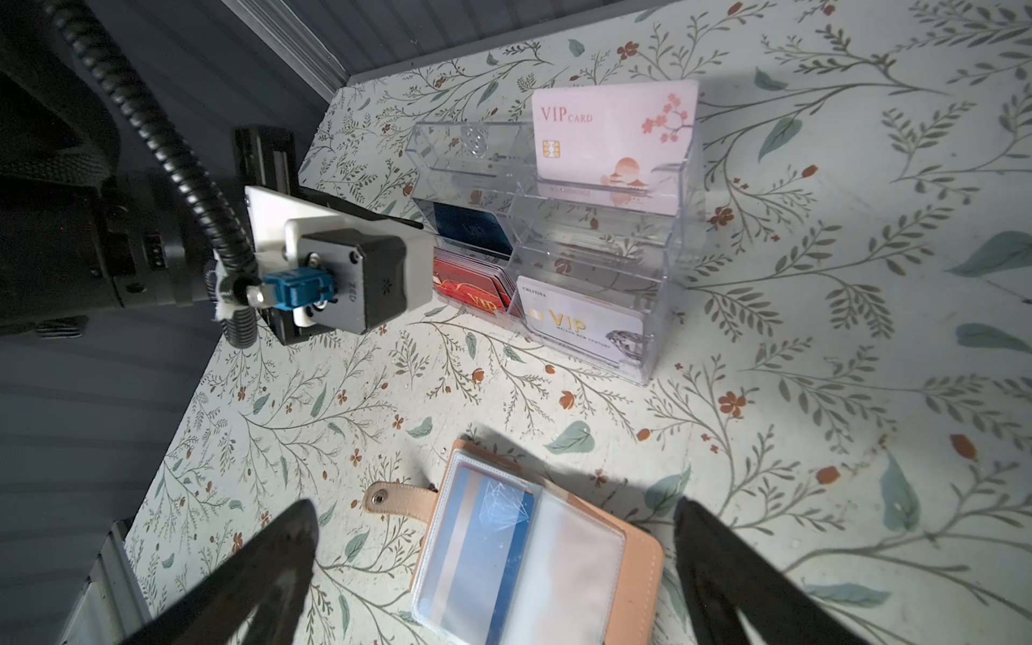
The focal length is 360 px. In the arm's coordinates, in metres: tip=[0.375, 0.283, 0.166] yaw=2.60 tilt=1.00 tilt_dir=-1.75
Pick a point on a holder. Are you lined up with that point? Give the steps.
Holder: pixel (630, 558)
Going straight down, the gripper lands at: (618, 506)
Error right in the picture ~ 0.009 m
Error up in the picture ~ -0.021 m
Picture right, in the arm's axes = (cos(yaw), sin(yaw)) = (cos(2.60), sin(2.60)) = (-0.857, 0.516)
Picture up, in the arm's axes = (-sin(yaw), cos(yaw)) = (-0.516, -0.857)
Move = error right * picture right + error up * picture up = 0.009 * (-0.857, 0.516) + (-0.021) * (-0.516, -0.857) = (0.003, 0.023) m
New position = tip + move = (0.375, 0.283) + (0.003, 0.023) = (0.378, 0.306) m
Distance to move = sqrt(0.003**2 + 0.023**2) = 0.023 m
Lined up (within 0.02 m)? 0.023 >= 0.02, so no
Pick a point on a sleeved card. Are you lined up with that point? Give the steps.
Sleeved card: pixel (485, 552)
Going straight down, the gripper lands at: (618, 506)
Error right in the picture ~ -0.080 m
Error up in the picture ~ -0.024 m
Picture right, in the arm's axes = (cos(yaw), sin(yaw)) = (cos(2.60), sin(2.60)) = (-0.857, 0.516)
Picture up, in the arm's axes = (-sin(yaw), cos(yaw)) = (-0.516, -0.857)
Move = error right * picture right + error up * picture up = -0.080 * (-0.857, 0.516) + (-0.024) * (-0.516, -0.857) = (0.081, -0.021) m
New position = tip + move = (0.375, 0.283) + (0.081, -0.021) = (0.456, 0.262) m
Distance to move = sqrt(0.081**2 + (-0.021)**2) = 0.084 m
Lined up (within 0.02 m)? 0.084 >= 0.02, so no
